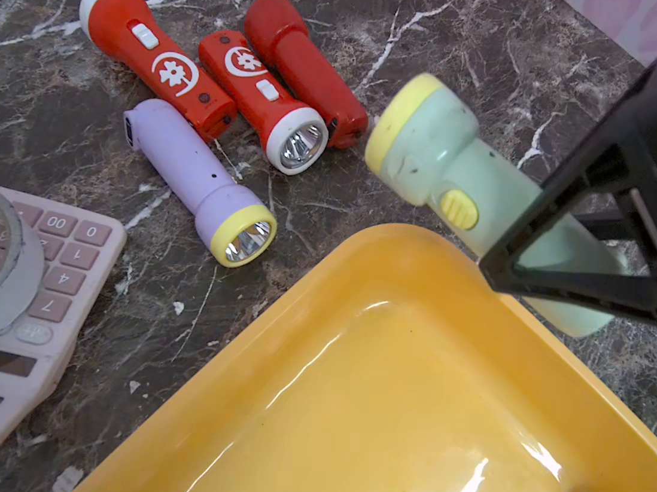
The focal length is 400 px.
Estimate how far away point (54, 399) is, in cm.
23.7
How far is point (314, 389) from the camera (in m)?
0.262
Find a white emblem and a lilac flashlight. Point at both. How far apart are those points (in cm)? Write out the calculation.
White emblem: pixel (179, 71), depth: about 28.7 cm
Lilac flashlight: pixel (234, 220), depth: about 24.5 cm
Difference across the image: about 12.0 cm
Depth difference = 28.7 - 24.5 = 4.2 cm
Distance = sqrt(difference across the image^2 + depth difference^2) = sqrt(12.0^2 + 4.2^2) = 12.7 cm
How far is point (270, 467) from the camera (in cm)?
24.2
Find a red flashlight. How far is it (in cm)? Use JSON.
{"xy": [119, 23], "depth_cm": 28.4}
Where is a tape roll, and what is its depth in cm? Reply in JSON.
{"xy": [7, 290], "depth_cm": 21.2}
